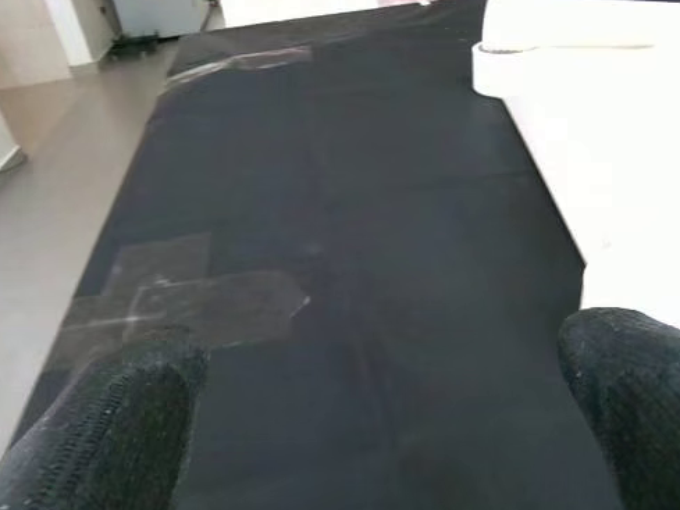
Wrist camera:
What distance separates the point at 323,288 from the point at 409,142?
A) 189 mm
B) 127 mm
A)
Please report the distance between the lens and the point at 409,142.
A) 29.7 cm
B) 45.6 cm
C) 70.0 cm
B)
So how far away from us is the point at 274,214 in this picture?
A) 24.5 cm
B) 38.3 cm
B)
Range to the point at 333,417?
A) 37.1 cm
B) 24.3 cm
B)
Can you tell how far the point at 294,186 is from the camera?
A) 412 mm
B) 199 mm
A)
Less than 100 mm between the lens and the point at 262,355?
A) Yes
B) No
B)
